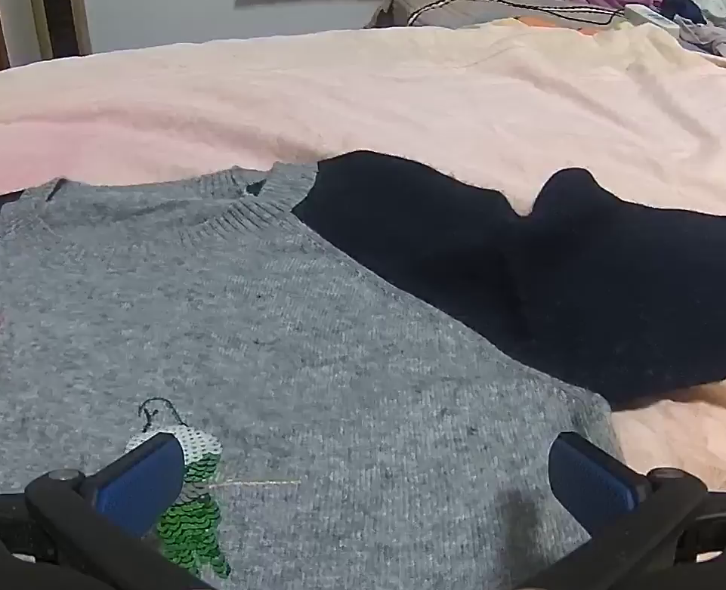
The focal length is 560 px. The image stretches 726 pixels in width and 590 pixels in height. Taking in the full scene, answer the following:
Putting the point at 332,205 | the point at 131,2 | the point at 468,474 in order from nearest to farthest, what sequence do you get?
the point at 468,474 < the point at 332,205 < the point at 131,2

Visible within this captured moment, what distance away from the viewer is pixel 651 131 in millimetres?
451

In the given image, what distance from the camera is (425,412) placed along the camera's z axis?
216 millimetres

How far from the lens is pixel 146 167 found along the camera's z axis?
0.411m

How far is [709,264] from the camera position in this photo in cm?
24.4

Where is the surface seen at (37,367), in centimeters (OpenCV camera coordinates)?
(-15.0, 3.3, 22.9)

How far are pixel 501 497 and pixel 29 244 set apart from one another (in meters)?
0.293

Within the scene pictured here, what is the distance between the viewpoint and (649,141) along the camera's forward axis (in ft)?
1.432

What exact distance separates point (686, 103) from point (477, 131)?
266 mm

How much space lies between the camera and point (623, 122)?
1.530 feet

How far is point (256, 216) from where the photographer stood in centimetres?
29.9

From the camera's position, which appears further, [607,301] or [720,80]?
[720,80]

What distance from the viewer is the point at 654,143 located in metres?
0.432

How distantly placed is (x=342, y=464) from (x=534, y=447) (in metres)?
0.073

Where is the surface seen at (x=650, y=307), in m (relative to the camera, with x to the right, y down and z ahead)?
(0.132, 0.005, 0.237)

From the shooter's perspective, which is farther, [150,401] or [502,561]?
[150,401]

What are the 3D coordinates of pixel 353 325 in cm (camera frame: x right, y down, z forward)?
(-0.4, 1.3, 24.8)

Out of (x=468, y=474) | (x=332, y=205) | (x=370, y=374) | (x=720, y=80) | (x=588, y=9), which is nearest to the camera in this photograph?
(x=468, y=474)

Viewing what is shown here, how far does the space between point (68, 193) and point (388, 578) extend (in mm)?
296

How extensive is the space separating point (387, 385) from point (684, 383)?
0.131 meters

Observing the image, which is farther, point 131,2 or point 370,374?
point 131,2

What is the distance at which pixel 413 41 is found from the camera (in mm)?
667

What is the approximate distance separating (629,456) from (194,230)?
9.57 inches
